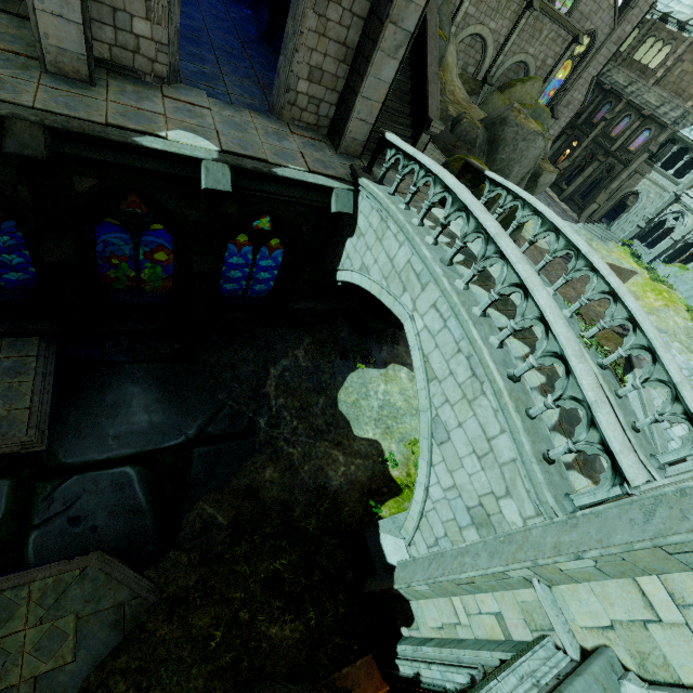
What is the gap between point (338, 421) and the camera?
12195 mm

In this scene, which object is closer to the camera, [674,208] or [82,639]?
[82,639]

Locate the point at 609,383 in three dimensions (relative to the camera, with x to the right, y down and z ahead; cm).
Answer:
(555, 79, 732)

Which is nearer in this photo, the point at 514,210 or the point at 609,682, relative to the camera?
the point at 609,682

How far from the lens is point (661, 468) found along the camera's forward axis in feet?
21.9

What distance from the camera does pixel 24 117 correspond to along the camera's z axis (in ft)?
19.6

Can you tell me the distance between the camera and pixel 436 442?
23.9ft

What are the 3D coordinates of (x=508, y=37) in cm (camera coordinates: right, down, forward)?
(1136, -2169, 2431)

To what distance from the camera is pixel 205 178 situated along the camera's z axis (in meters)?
7.48

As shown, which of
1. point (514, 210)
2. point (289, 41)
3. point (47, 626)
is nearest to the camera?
point (47, 626)

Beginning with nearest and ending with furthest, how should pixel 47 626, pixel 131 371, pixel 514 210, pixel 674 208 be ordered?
1. pixel 47 626
2. pixel 131 371
3. pixel 514 210
4. pixel 674 208

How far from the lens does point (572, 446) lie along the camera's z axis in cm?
512

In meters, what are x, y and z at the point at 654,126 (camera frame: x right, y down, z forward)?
(27.30, -19.53, 30.70)

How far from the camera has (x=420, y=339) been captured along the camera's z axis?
24.9 feet

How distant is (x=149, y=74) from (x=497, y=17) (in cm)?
2623

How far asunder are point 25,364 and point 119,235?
14.1 metres

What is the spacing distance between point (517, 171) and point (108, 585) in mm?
19041

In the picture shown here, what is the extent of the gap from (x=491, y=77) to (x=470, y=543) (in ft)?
105

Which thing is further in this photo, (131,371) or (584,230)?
(584,230)

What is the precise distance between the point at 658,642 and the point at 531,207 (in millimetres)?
8387

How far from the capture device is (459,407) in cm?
673

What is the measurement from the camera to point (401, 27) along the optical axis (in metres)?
8.19

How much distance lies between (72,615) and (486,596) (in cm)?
810
